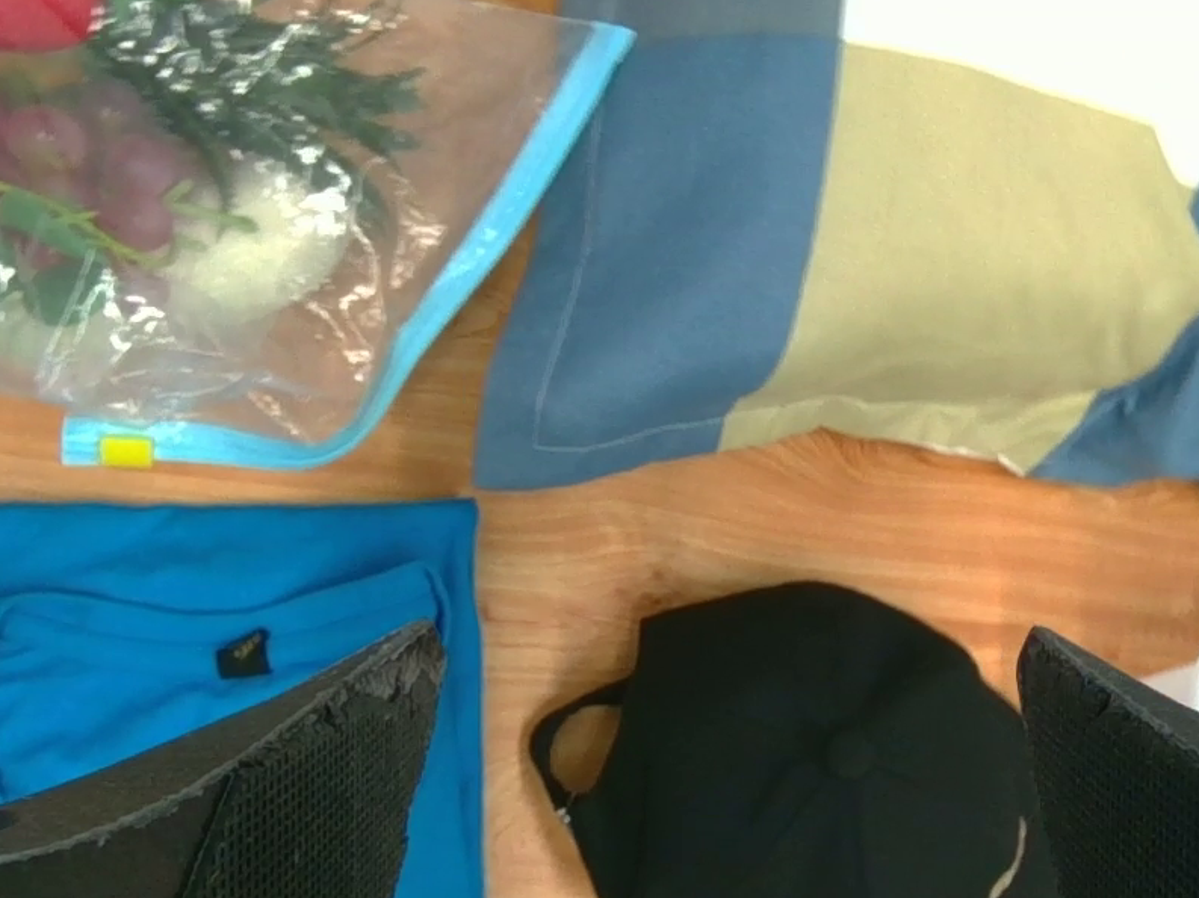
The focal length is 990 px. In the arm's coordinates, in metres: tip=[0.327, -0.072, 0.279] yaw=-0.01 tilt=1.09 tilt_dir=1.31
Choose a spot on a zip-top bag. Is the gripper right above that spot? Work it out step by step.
Zip-top bag: pixel (206, 218)
Going straight down, the gripper lands at: (432, 664)
Offset right in the picture: about -0.089 m
Offset up in the picture: about 0.131 m
Picture right, in the arm's axes = (cos(yaw), sin(yaw)) = (cos(-0.01), sin(-0.01)) = (1.000, -0.010)
Picture up, in the arm's axes = (-sin(yaw), cos(yaw)) = (0.010, 1.000)
Move = offset right * picture right + offset up * picture up = -0.089 * (1.000, -0.010) + 0.131 * (0.010, 1.000) = (-0.088, 0.132) m
New position = tip + move = (0.327, -0.072) + (-0.088, 0.132) = (0.239, 0.060) m
Length of the move = sqrt((-0.088)^2 + 0.132^2) = 0.159 m
Lined up (within 0.02 m)? 0.159 >= 0.02, so no
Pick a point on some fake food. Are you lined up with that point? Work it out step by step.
Fake food: pixel (47, 173)
Going straight down, the gripper lands at: (432, 664)
Offset right in the picture: about -0.129 m
Offset up in the picture: about 0.134 m
Picture right, in the arm's axes = (cos(yaw), sin(yaw)) = (cos(-0.01), sin(-0.01)) = (1.000, -0.010)
Picture up, in the arm's axes = (-sin(yaw), cos(yaw)) = (0.010, 1.000)
Move = offset right * picture right + offset up * picture up = -0.129 * (1.000, -0.010) + 0.134 * (0.010, 1.000) = (-0.128, 0.135) m
New position = tip + move = (0.327, -0.072) + (-0.128, 0.135) = (0.199, 0.063) m
Length of the move = sqrt((-0.128)^2 + 0.135^2) = 0.186 m
Lined up (within 0.02 m)? 0.186 >= 0.02, so no
